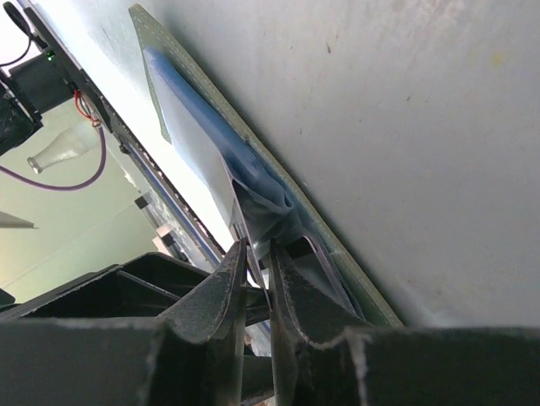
Q: Looking at this photo, what's the depth of the spot at pixel (438, 324)?
1. 9.5 cm
2. 19.0 cm
A: 1. 9.5 cm
Q: How far off is the spot at pixel (233, 50) from whoever took this picture?
1. 9.9 cm
2. 2.2 cm
3. 4.7 cm
A: 1. 9.9 cm
Q: Pick the nearer of the spot at pixel (483, 313) and the spot at pixel (280, 161).
1. the spot at pixel (483, 313)
2. the spot at pixel (280, 161)
A: 1. the spot at pixel (483, 313)
Q: Compute the depth difference, the spot at pixel (15, 256) minus the spot at pixel (274, 23).
1. 140.7 cm
2. 244.5 cm
3. 81.0 cm
4. 46.6 cm
A: 1. 140.7 cm
Q: Looking at this photo, what's the depth of the spot at pixel (414, 63)?
1. 8.3 cm
2. 5.5 cm
3. 3.7 cm
A: 2. 5.5 cm
Q: Measure the spot at pixel (438, 324) to the spot at pixel (233, 50), straight line.
1. 8.8 cm
2. 4.4 cm
A: 1. 8.8 cm
